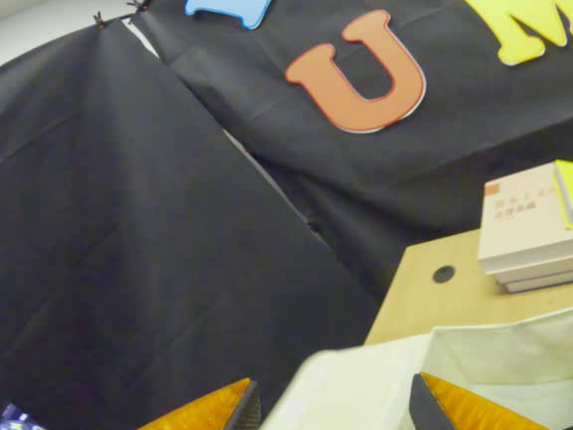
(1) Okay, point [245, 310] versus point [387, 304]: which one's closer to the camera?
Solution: point [387, 304]
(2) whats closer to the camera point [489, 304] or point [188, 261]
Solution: point [489, 304]
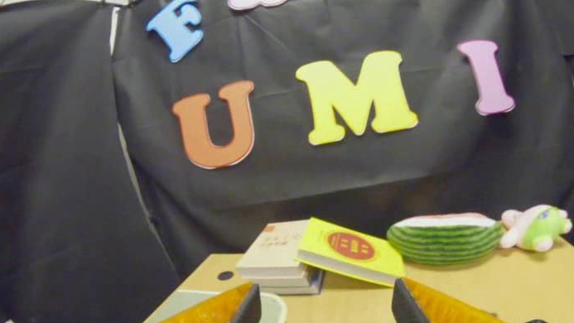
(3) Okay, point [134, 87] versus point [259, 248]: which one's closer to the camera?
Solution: point [259, 248]
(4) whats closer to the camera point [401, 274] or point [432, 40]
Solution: point [401, 274]
